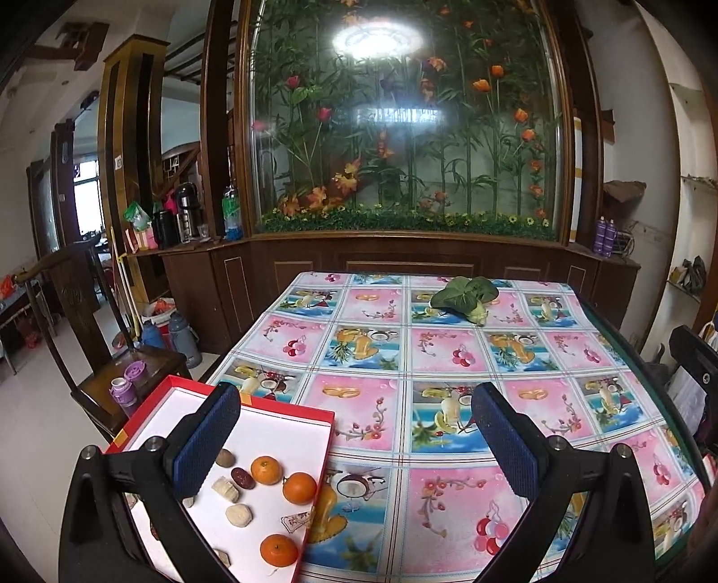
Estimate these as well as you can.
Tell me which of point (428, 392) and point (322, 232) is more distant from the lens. point (322, 232)
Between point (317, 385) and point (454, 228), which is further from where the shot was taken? point (454, 228)
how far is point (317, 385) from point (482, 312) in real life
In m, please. 0.3 metres
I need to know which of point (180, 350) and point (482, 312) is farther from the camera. point (180, 350)
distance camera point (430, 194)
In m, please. 1.3 metres
